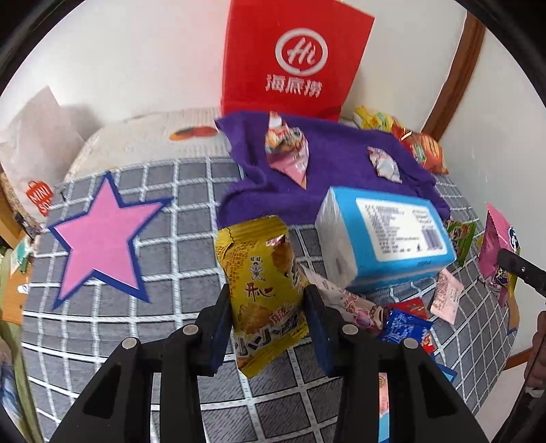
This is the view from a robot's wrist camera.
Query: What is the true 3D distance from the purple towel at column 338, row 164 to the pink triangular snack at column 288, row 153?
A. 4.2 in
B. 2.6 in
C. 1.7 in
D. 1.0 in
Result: A. 4.2 in
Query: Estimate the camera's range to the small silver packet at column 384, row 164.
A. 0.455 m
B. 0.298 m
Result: B. 0.298 m
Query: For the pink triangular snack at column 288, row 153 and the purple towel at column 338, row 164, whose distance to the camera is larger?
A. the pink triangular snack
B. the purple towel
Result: B. the purple towel
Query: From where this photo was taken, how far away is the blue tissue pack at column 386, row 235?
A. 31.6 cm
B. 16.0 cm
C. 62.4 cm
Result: B. 16.0 cm
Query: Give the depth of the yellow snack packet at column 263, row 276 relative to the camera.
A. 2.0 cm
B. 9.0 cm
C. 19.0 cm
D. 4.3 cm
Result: B. 9.0 cm
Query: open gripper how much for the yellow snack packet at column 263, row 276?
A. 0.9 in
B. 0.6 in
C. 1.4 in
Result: C. 1.4 in
